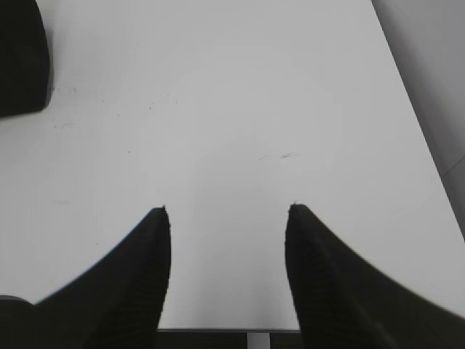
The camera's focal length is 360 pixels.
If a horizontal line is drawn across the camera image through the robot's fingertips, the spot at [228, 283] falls below it.
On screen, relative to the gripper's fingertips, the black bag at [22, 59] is higher.
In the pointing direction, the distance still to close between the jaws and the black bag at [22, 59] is 29 cm.
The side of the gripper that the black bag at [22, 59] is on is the left.
